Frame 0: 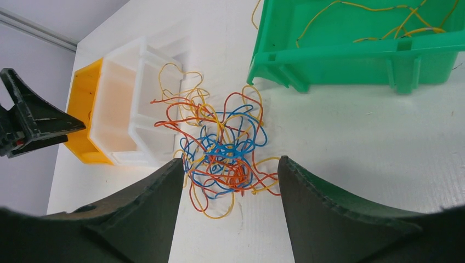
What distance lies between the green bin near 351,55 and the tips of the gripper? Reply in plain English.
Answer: The gap between the jaw tips and the green bin near 351,55 is about 10.9 centimeters.
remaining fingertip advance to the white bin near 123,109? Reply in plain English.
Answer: Depth-wise, along the approach, the white bin near 123,109 lies in front of the fingers by 24.2 centimeters.
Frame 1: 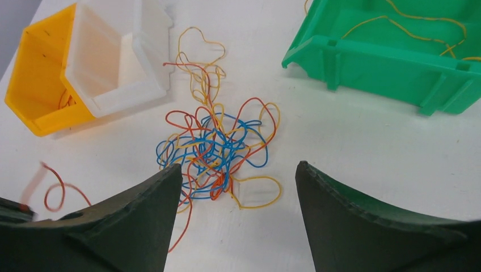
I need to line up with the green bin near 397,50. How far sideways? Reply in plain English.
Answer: Relative to the jaws, the side-to-side position of the green bin near 397,50 is 12.1 centimeters right.
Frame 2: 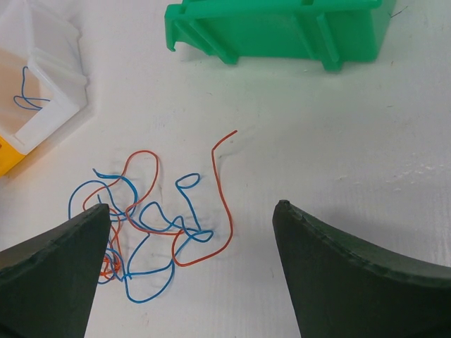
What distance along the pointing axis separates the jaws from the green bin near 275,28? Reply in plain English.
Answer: The green bin near 275,28 lies ahead of the gripper tips, along the gripper axis, by 11.9 centimeters.
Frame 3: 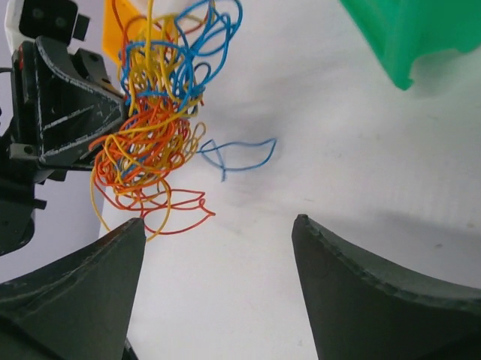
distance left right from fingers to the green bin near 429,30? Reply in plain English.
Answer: Measured left/right from the fingertips, the green bin near 429,30 sits 8.5 centimeters right.
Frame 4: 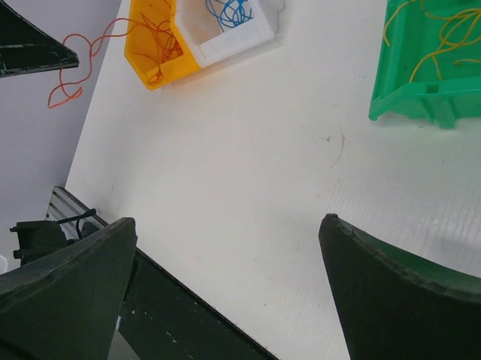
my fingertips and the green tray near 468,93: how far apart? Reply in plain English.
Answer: The gap from the gripper tips to the green tray near 468,93 is around 17.3 centimeters.
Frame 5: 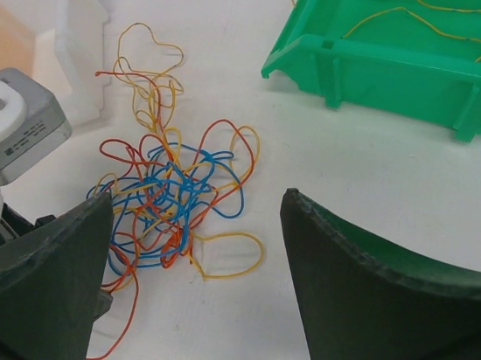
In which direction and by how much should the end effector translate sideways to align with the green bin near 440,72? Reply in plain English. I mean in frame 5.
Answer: Compared with the fingertips, the green bin near 440,72 sits off to the side by 13.3 centimeters right.
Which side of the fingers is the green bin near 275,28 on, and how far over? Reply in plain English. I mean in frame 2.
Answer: Compared with the fingertips, the green bin near 275,28 sits off to the side by 5.5 centimeters right.
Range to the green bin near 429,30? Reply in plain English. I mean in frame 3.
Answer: The green bin near 429,30 sits 13.0 centimeters from the camera.
